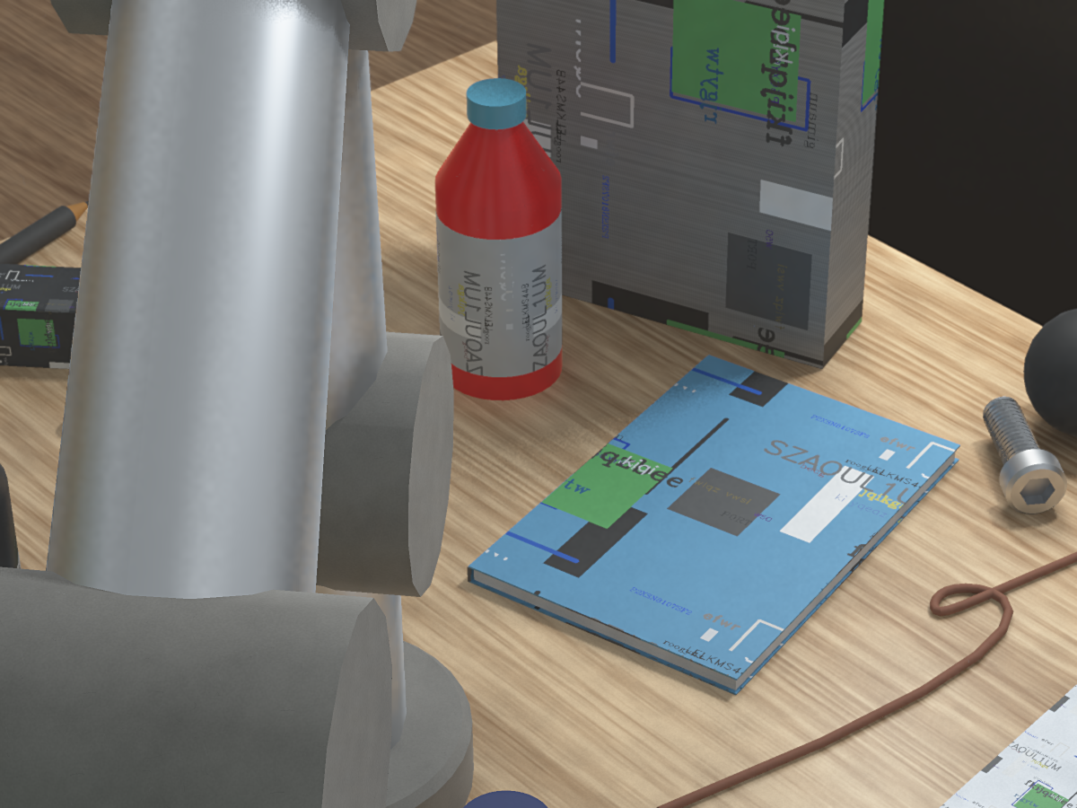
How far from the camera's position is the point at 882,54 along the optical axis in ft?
5.962

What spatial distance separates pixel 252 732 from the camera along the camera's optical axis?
2.399ft

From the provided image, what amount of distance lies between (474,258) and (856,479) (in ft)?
0.734

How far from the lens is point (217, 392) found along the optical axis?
802 millimetres

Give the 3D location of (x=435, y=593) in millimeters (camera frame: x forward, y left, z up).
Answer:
(1307, 49, -91)

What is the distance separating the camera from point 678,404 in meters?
1.419

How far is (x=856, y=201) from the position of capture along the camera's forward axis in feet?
4.712

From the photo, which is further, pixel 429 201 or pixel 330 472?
pixel 429 201

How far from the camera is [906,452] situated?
1.382 meters

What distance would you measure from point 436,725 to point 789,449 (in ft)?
0.962

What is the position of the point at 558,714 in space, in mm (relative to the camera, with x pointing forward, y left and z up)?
(1235, -9, -140)

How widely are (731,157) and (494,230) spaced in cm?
13.4

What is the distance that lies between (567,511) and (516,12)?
27.7 cm

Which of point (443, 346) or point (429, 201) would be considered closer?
point (443, 346)

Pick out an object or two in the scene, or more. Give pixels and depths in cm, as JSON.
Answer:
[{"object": "book", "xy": [716, 522], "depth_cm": 133.5}]

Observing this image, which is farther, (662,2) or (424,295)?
(424,295)

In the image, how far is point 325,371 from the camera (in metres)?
0.846

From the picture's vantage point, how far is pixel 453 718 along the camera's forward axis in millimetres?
1180
